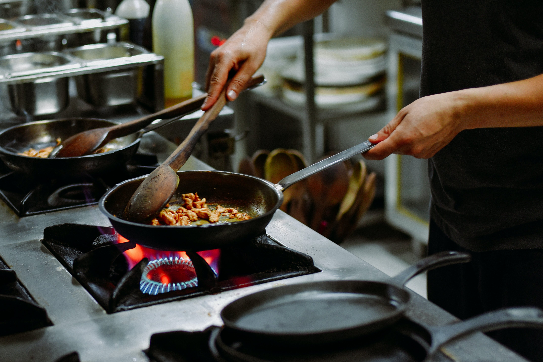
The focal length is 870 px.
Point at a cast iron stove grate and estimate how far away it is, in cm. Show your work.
Pixel: (124, 282)
Opposite edges: (61, 263), (317, 271)
Size in pixels = √((317 - 61)² + (271 - 263)²) = 256 px
Physical size ≈ 33.7 cm
Distance = focal length · physical size / size in pixels = 870 · 33.7 / 256 = 114.5 cm
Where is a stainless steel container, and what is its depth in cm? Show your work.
Pixel: (108, 80)
Opposite edges: (85, 45), (131, 102)
Size in pixels = √((131 - 85)² + (102 - 45)²) = 73 px
Physical size ≈ 14.3 cm
Distance = focal length · physical size / size in pixels = 870 · 14.3 / 73 = 170.4 cm
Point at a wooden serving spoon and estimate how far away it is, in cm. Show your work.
Pixel: (126, 129)
Opposite edges: (48, 156), (263, 78)
Size in pixels = √((263 - 48)² + (156 - 78)²) = 229 px
Physical size ≈ 37.0 cm
Distance = focal length · physical size / size in pixels = 870 · 37.0 / 229 = 140.6 cm
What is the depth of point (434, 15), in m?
1.34
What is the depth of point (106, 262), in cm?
114.0
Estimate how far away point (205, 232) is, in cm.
107.4
